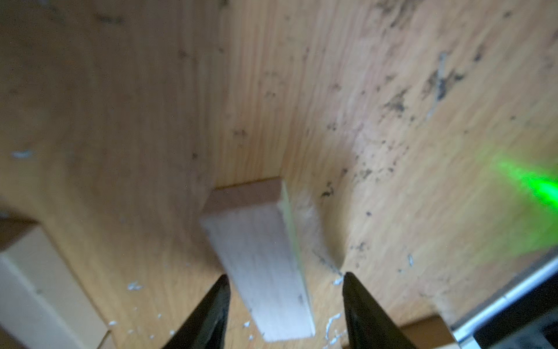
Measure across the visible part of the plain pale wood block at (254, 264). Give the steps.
True size ~ 2.9 cm
Endpoints: (226, 270), (299, 255)
Size in the image = sqrt((299 - 226)**2 + (270 - 255)**2) = 75 px
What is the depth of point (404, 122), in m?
0.06
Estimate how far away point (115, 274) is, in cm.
9.9
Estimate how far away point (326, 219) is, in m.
0.08
